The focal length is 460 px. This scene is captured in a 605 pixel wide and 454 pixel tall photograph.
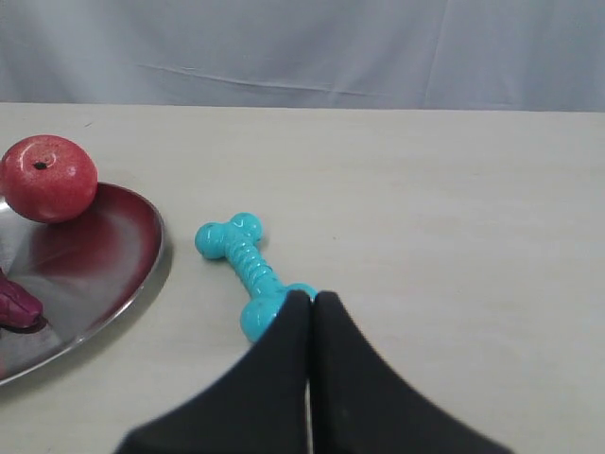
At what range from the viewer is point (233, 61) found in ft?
3.145

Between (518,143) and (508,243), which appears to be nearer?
(508,243)

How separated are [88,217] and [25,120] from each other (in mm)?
321

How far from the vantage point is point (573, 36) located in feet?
2.849

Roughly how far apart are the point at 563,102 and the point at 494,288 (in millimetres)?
731

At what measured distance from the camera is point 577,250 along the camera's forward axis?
40.7 cm

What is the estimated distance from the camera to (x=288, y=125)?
638 mm

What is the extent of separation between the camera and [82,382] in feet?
1.029

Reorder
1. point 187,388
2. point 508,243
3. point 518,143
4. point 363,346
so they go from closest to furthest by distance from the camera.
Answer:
point 363,346
point 187,388
point 508,243
point 518,143

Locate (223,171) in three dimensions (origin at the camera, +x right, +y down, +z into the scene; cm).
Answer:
(-9.0, -4.2, 53.9)

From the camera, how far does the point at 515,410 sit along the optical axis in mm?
287

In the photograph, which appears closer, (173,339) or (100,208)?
(173,339)

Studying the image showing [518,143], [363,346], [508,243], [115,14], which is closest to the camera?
[363,346]

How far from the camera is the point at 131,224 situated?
44.1cm

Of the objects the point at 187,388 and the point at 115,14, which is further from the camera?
the point at 115,14

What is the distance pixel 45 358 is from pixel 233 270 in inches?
5.83

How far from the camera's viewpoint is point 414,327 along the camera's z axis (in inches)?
13.49

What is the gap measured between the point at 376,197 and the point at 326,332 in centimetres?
39.8

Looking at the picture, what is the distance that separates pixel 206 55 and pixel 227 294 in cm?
70.2

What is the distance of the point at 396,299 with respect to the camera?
14.41 inches

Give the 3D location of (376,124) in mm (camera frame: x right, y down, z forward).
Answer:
(102, -114, 633)

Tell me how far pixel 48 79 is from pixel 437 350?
943mm

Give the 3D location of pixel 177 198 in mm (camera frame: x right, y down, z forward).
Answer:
(-132, -11, 495)
